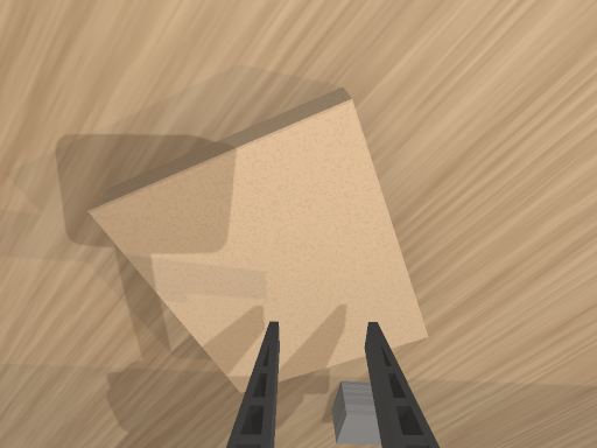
<question>Determine the distance from the block seen at (355, 414) to the box seen at (271, 242).</question>
<answer>~14.0 centimeters</answer>
<question>I want the one farther from the camera, the block seen at (355, 414) or the box seen at (271, 242).</question>
<answer>the block</answer>
<question>I'd like the distance from the camera to pixel (26, 34).</question>
<answer>~13.0 centimeters</answer>
<question>Along the viewing direction, how far away is pixel (146, 310)?</question>
<answer>~20.3 centimeters</answer>
<question>Does pixel (475, 418) lie farther from the camera than pixel (157, 261)? Answer yes or no.</question>
<answer>yes</answer>
<question>Pixel (430, 65) — depth?</question>
<answer>~14.2 centimeters</answer>
